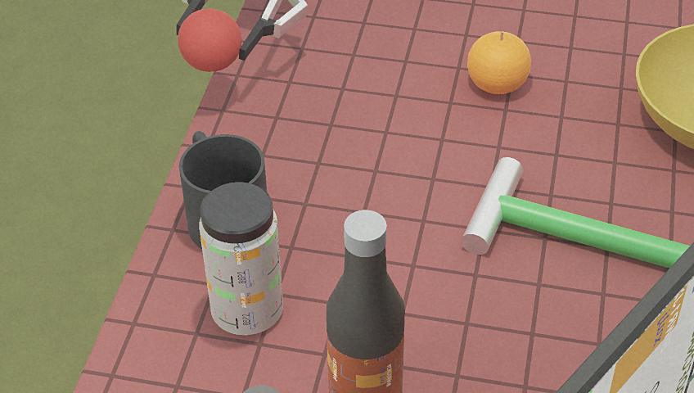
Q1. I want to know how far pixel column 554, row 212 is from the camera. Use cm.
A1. 117.7 centimeters

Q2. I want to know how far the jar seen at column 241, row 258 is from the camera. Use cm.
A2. 103.2 centimeters

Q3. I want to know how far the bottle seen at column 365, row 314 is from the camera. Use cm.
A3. 92.2 centimeters

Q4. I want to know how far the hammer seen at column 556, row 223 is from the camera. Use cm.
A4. 117.2 centimeters

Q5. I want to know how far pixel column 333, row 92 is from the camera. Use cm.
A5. 134.0 centimeters

